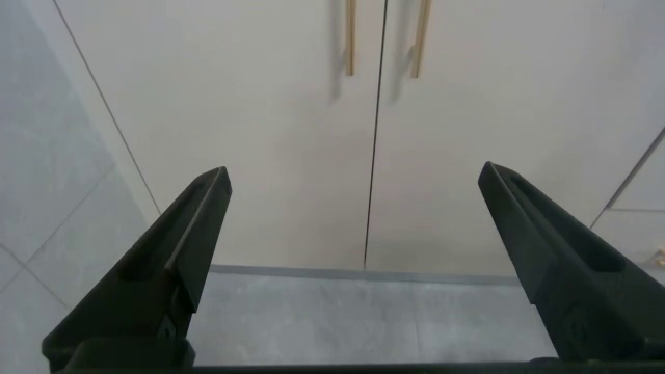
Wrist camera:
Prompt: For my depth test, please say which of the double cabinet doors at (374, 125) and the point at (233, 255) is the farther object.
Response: the point at (233, 255)

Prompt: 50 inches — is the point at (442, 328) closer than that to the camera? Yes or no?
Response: yes

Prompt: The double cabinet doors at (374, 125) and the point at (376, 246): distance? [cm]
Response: 25.6 centimeters

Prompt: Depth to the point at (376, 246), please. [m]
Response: 0.616 meters

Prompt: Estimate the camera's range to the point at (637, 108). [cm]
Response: 39.9 centimeters

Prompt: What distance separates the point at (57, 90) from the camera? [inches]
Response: 16.6 inches

